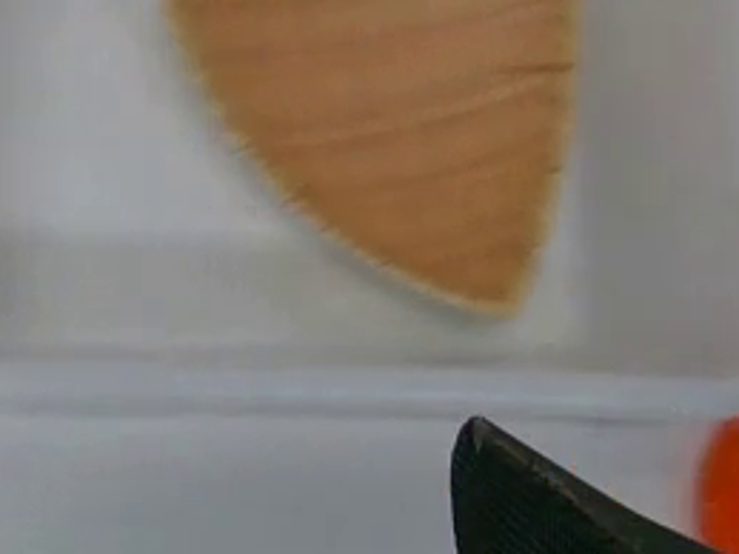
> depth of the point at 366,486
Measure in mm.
578 mm
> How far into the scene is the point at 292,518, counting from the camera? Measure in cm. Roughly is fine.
56 cm
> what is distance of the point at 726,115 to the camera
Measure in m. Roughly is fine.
0.56 m
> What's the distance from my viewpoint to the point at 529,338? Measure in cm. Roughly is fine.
62 cm
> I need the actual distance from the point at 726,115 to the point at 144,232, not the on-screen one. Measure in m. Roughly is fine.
0.28 m
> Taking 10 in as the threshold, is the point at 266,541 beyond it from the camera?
yes
